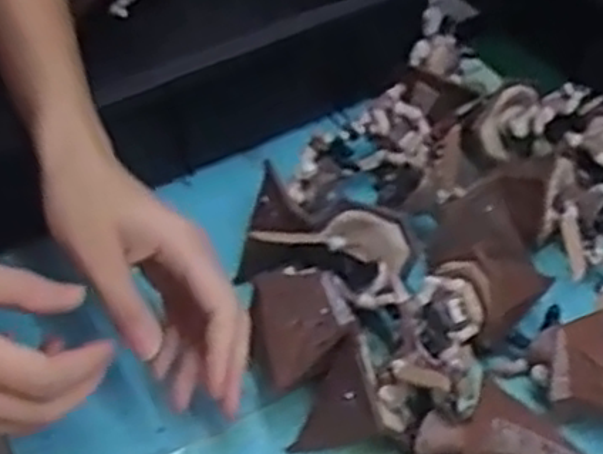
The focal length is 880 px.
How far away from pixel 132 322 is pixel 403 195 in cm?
19.9

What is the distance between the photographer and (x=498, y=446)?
1.346ft

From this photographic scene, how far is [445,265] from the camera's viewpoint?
0.498m

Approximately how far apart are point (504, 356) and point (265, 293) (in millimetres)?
143

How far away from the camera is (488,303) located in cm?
47.9

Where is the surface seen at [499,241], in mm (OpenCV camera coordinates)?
(121, 9, 528)

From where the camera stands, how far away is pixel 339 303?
481 mm

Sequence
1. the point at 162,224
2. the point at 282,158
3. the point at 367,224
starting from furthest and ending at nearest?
the point at 282,158, the point at 367,224, the point at 162,224

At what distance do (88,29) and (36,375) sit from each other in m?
0.419

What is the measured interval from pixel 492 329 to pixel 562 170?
0.121 meters

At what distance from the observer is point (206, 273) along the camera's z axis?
1.437 ft

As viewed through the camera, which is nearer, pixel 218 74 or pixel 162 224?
pixel 162 224

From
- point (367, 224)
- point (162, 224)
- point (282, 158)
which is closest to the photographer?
point (162, 224)

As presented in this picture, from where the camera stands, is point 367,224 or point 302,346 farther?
point 367,224

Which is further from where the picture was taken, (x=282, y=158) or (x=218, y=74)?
(x=282, y=158)

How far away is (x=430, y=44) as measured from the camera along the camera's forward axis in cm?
65.3

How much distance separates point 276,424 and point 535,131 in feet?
0.848

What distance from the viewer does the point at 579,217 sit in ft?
1.766

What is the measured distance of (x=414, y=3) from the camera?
62.2cm

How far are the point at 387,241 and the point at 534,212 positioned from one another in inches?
3.66

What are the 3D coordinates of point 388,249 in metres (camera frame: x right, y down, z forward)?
(0.053, 0.014, 0.526)

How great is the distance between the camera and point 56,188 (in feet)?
1.429

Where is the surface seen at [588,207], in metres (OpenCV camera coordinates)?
(0.178, -0.012, 0.538)
